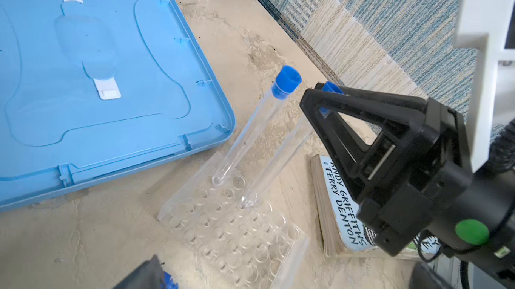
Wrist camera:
### To reach the pale blue plastic lid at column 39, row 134, which way would the test tube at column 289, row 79 need to slide across the image, right or left?
left

### which way vertically in the image should the gripper go to move toward the test tube, down or up?
up

### I need the image direction: is the pale blue plastic lid up or down from the test tube in this shot?
down

